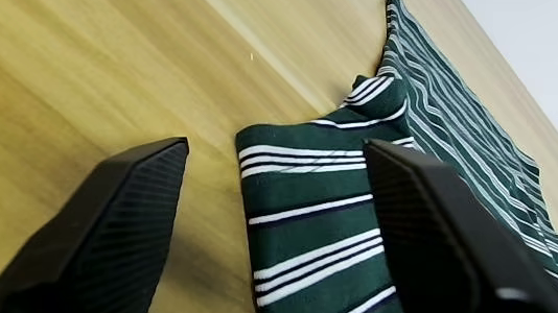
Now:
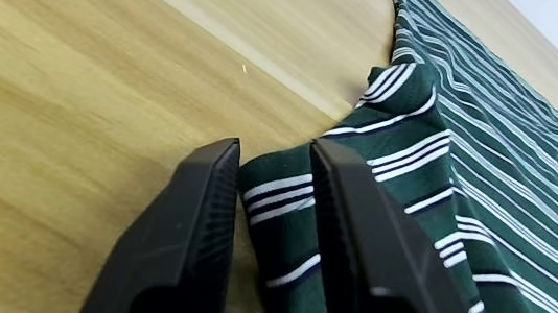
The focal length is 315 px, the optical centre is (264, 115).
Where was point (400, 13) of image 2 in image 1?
[391, 37]
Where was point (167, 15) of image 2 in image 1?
[196, 0]
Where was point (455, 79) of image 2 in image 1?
[429, 103]
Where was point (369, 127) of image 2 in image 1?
[347, 125]
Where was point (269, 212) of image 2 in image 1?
[258, 168]
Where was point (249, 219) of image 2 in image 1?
[241, 172]
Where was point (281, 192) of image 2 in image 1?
[269, 155]
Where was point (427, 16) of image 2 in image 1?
[415, 44]
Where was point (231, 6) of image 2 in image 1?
[248, 3]
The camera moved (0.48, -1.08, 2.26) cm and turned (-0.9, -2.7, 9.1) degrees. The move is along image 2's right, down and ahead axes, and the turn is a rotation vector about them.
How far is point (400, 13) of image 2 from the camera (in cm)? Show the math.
In image 1: (391, 37)
Lens distortion: small
Corrected for the turn = (391, 37) rotated by (0.9, 2.7, -9.1) degrees = (394, 9)
Parallax in x = 394 - 400 = -6 px, too small to triangulate
Depth ≈ 25.0 cm
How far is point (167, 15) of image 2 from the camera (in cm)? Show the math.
In image 1: (196, 0)
Lens distortion: small
Corrected for the turn = (196, 0) rotated by (0.9, 2.7, -9.1) degrees = (193, 7)
Parallax in x = 193 - 167 = 26 px
Pixels from centre = 193 - 264 = -71 px
Depth = (focal length * move right - pixels from centre * move ahead) / parallax = (315 * 0.48 - (-71) * 2.26) / 26 = (151.2 - (-160.46)) / 26 = 311.66 / 26 = 12.0 cm
